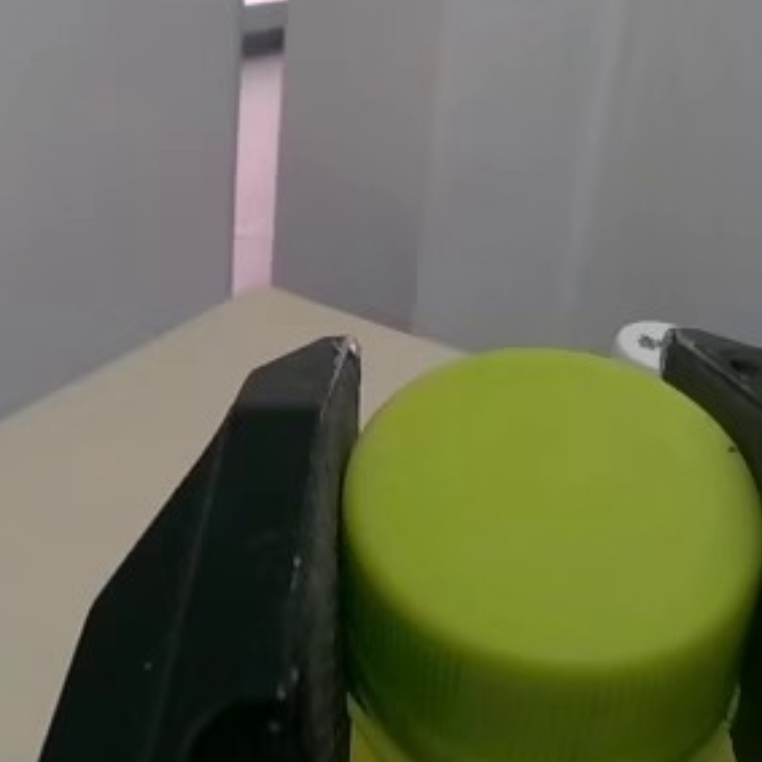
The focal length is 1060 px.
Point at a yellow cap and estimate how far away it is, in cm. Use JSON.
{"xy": [558, 529], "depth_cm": 7.2}
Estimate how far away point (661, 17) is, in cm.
100.9
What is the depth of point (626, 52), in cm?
103.1
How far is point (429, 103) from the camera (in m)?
0.97
